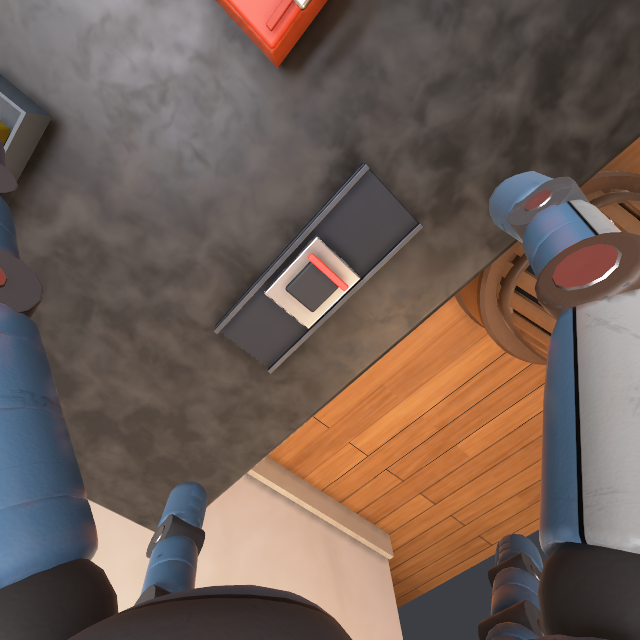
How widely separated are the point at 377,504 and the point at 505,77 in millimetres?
1929

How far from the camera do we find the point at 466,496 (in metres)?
1.826

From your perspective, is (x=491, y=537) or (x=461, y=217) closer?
(x=461, y=217)

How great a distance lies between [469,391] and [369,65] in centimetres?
146.1

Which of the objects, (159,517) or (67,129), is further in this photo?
(159,517)

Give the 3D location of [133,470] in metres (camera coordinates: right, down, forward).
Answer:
(-0.293, 0.236, 0.549)

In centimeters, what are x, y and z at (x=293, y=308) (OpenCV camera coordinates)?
(-3.1, -1.3, 40.6)

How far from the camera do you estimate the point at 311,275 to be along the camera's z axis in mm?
381

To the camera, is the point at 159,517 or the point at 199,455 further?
the point at 159,517

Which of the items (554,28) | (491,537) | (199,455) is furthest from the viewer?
(491,537)

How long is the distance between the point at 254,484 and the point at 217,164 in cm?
149.9

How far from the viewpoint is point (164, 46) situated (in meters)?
0.322

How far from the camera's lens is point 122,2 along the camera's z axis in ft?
1.010

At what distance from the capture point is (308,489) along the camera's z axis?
1725 millimetres

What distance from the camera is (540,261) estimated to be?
0.092 metres

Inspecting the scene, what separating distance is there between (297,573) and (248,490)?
370 mm

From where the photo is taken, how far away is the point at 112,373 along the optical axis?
1.547ft

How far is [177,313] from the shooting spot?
1.431 ft

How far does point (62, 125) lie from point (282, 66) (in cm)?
22.6

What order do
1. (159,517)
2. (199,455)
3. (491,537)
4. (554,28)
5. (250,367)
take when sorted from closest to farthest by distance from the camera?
(554,28)
(250,367)
(199,455)
(159,517)
(491,537)

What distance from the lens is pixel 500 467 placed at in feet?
5.711

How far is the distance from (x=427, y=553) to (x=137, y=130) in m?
2.419

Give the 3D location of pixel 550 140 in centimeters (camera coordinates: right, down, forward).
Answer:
(23.9, -18.6, 36.2)
